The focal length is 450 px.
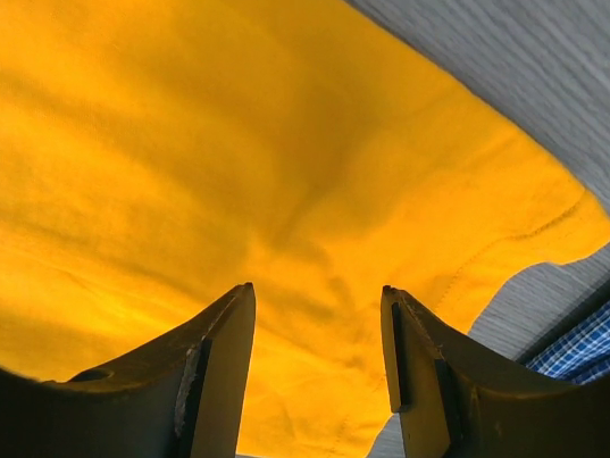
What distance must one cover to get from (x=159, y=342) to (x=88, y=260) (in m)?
0.072

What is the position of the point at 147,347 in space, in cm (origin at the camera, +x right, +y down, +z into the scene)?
(-3.2, 2.4, 9.2)

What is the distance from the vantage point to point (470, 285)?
19.1cm

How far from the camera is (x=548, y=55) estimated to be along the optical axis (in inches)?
5.68

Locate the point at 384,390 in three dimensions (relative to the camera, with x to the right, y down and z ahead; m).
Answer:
(0.040, 0.082, 0.221)

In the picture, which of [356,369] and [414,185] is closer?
[414,185]

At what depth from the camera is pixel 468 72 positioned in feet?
0.469

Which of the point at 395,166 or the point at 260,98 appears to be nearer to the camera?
the point at 260,98

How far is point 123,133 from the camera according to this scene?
130mm

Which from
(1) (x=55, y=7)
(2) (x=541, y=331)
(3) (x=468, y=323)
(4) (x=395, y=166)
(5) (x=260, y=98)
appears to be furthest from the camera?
(2) (x=541, y=331)

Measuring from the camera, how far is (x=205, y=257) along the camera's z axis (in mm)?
160

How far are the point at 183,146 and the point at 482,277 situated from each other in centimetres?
13.3

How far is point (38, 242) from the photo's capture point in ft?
0.471

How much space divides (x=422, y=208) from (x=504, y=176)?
0.031 meters

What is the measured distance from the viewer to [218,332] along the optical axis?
100 mm

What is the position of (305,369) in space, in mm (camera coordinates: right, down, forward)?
(0, 65, 204)

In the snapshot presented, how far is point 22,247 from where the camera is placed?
0.472 feet

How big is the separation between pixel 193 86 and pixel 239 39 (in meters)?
0.018

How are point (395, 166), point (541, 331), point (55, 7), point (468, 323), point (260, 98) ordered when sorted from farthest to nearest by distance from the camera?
point (541, 331), point (468, 323), point (395, 166), point (260, 98), point (55, 7)

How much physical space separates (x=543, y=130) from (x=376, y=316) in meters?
0.099

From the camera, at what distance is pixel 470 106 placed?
13.8 cm

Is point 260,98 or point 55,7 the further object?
point 260,98

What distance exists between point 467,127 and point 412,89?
0.87 inches
